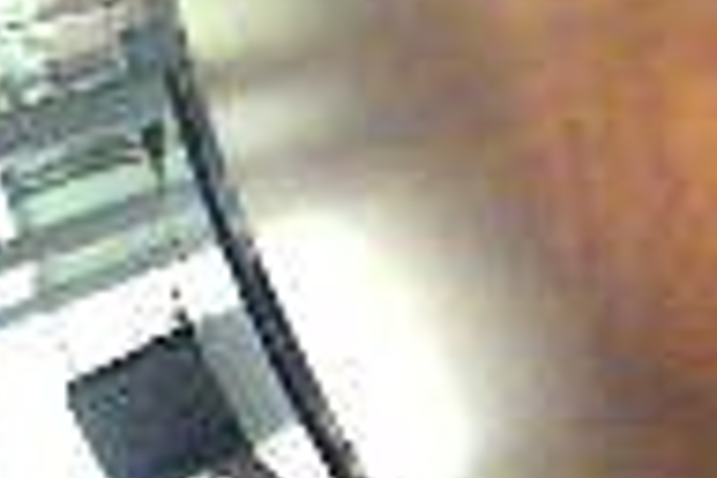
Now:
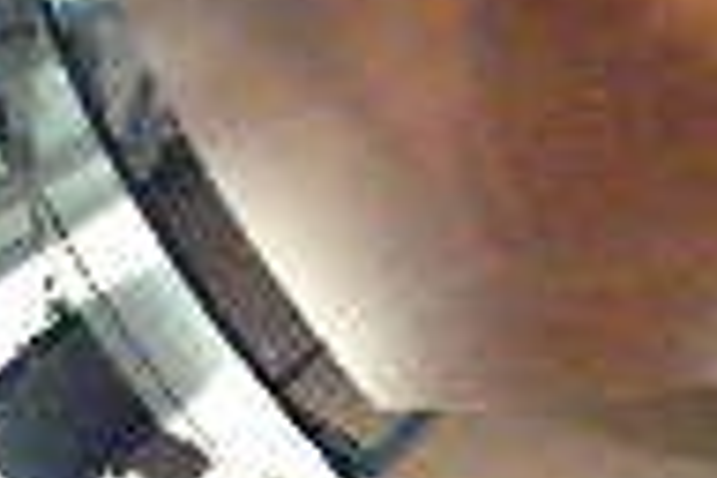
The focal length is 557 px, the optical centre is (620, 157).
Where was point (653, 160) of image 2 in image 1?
[601, 428]
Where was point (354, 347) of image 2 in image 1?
[380, 465]
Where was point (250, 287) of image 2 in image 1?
hidden
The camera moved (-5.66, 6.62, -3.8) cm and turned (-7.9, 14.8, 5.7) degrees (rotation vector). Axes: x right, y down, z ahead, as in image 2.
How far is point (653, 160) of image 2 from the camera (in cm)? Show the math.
In image 1: (601, 428)
Lens distortion: too large to triangulate
Depth by eye: about 21.5 cm
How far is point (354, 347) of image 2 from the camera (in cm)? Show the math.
In image 1: (380, 465)
Lens distortion: too large to triangulate
Depth by eye: about 39.3 cm
